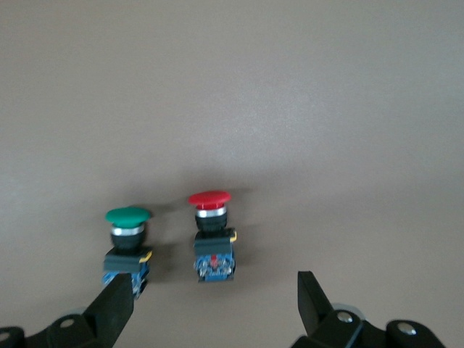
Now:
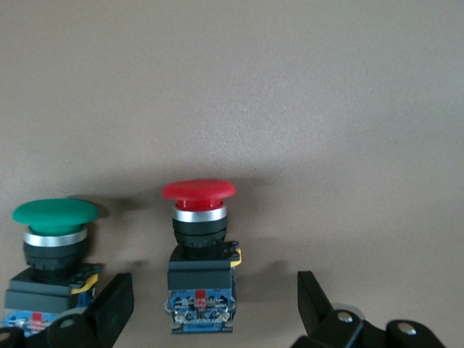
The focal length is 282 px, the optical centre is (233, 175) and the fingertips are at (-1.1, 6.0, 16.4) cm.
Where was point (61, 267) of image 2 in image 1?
[133, 247]
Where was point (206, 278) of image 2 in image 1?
[216, 248]
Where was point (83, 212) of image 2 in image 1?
[142, 215]
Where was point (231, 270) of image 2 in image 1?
[231, 243]
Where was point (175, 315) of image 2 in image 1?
[200, 271]
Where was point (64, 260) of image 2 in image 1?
[134, 243]
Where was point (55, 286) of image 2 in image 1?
[131, 257]
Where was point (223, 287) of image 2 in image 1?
[226, 253]
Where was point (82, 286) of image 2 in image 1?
[145, 257]
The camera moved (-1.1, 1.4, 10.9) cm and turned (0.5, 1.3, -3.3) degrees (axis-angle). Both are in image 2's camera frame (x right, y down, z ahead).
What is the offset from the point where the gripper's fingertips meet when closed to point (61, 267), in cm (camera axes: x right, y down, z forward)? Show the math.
Same point in image 1: (133, 247)
Lens distortion: small
Corrected for the turn = (133, 247) rotated by (-0.5, -1.3, 3.3) degrees = (121, 244)
Shift in x = 121 − 61 = 60 px
Pixels from centre = 121 − 233 = -112 px
Depth = (focal length × move right − pixels from centre × move ahead) / shift = (282 × (-1.1) − (-112) × 10.9) / 60 = (-310.2 − (-1220.8)) / 60 = 910.6 / 60 = 15.2 cm
Right of the camera = (x − centre x) × depth / focal length = (61 − 233) × 15.2 / 282 = -9.3 cm
Down from the camera = (y − centre y) × depth / focal length = (267 − 175) × 15.2 / 282 = 5.0 cm
From the fingertips = (right, down, depth) − fingertips = (-9.3, 5.0, 15.2) − (-1.1, 6.0, 16.4) = (-8.2, -1.0, -1.2) cm
Between the fingers? no
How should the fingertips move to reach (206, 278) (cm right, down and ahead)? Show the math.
Same point in image 1: (216, 248)
Lens distortion: small
Corrected for the turn = (216, 248) rotated by (-0.5, -1.3, 3.3) degrees = (205, 249)
Shift in y = 249 − 278 = -29 px
Pixels from centre = 249 − 175 = 74 px
Depth = (focal length × move down − pixels from centre × move ahead) / shift = (282 × 1.4 − 74 × 10.9) / (-29) = (394.8 − 806.6) / (-29) = -411.8 / (-29) = 14.2 cm
Right of the camera = (x − centre x) × depth / focal length = (206 − 233) × 14.2 / 282 = -1.4 cm
Down from the camera = (y − centre y) × depth / focal length = (278 − 175) × 14.2 / 282 = 5.2 cm
From the fingertips = (right, down, depth) − fingertips = (-1.4, 5.2, 14.2) − (-1.1, 6.0, 16.4) = (-0.3, -0.8, -2.2) cm
Between the fingers? maybe
